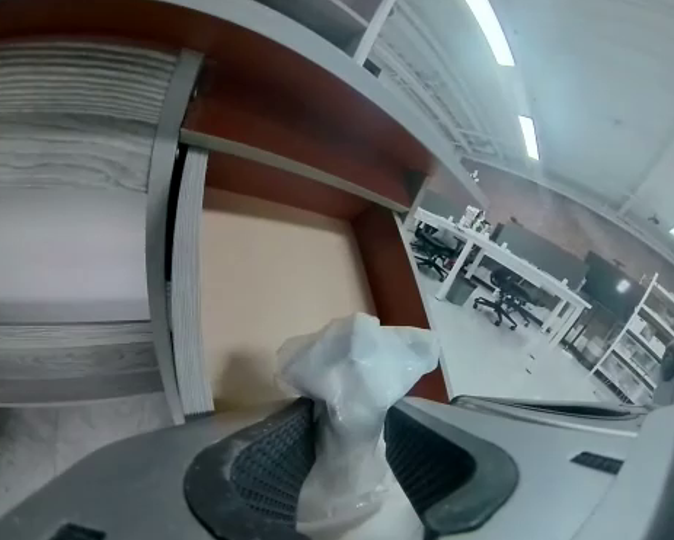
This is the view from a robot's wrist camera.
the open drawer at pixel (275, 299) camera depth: 16cm.
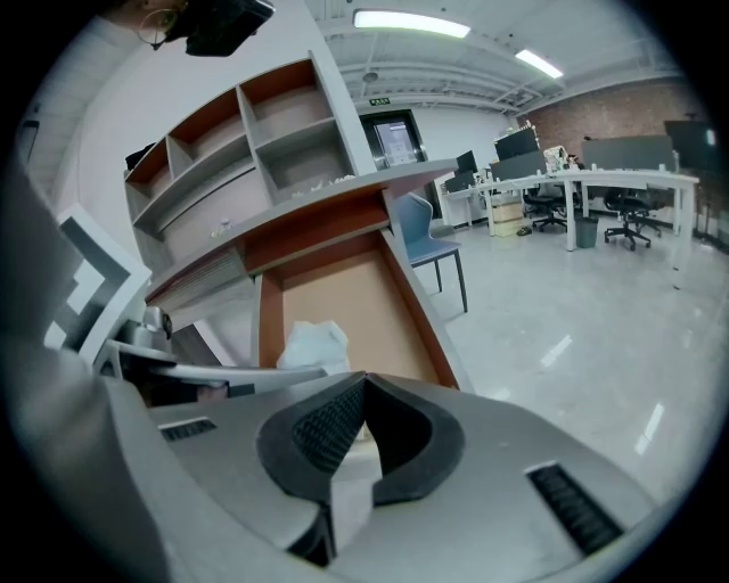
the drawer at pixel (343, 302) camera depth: 24cm.
